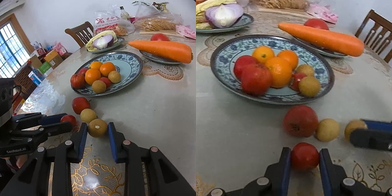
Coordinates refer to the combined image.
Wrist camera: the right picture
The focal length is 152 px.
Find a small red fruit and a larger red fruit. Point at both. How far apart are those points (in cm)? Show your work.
Small red fruit: at (305, 156), depth ≈ 11.2 cm
Larger red fruit: at (301, 120), depth ≈ 13.2 cm
Offset in the image plane ≈ 2.6 cm
Depth offset = 13.2 - 11.2 = 2.0 cm
Distance = sqrt(offset in the image plane^2 + depth offset^2) = sqrt(2.6^2 + 2.0^2) = 3.3 cm
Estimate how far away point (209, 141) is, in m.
0.115
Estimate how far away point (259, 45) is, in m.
0.238
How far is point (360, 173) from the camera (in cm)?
14.3
